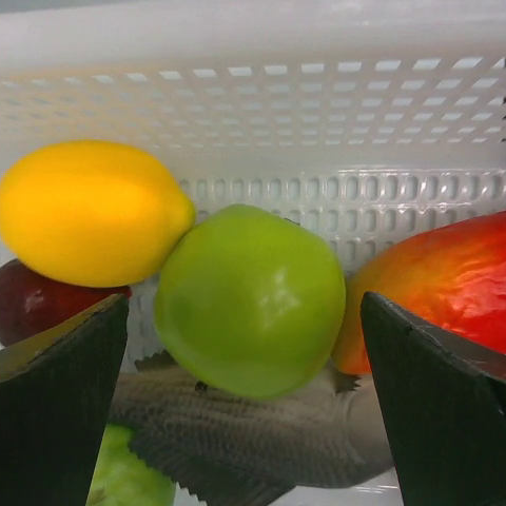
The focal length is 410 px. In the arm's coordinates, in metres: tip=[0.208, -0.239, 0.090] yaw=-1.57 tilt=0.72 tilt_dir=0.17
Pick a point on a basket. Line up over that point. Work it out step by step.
Basket: pixel (330, 105)
Spot straight below the gripper: (241, 301)
Offset right in the image: about 0.031 m
Offset up in the image: about 0.069 m
Image right, in the arm's axes = (cos(yaw), sin(yaw)) = (cos(-1.57), sin(-1.57)) = (0.001, -1.000)
Image up, in the arm's axes = (-sin(yaw), cos(yaw)) = (1.000, 0.001)
Move = offset right * image right + offset up * image up = 0.031 * (0.001, -1.000) + 0.069 * (1.000, 0.001) = (0.069, -0.031) m
Goal = tip + move = (0.208, -0.239) + (0.069, -0.031) = (0.277, -0.270) m
Length of the move = sqrt(0.069^2 + (-0.031)^2) = 0.076 m
Lined up before the move (within 0.02 m)? 0.076 >= 0.02, so no
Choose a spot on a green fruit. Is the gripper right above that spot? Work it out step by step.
Green fruit: pixel (251, 295)
Spot straight below the gripper: (241, 301)
Offset right in the image: about 0.004 m
Offset up in the image: about 0.003 m
Image right, in the arm's axes = (cos(yaw), sin(yaw)) = (cos(-1.57), sin(-1.57)) = (0.001, -1.000)
Image up, in the arm's axes = (-sin(yaw), cos(yaw)) = (1.000, 0.001)
Move = offset right * image right + offset up * image up = 0.004 * (0.001, -1.000) + 0.003 * (1.000, 0.001) = (0.003, -0.004) m
Goal = tip + move = (0.208, -0.239) + (0.003, -0.004) = (0.211, -0.243) m
Length of the move = sqrt(0.003^2 + (-0.004)^2) = 0.005 m
Lined up (within 0.02 m)? 0.005 < 0.02, so yes
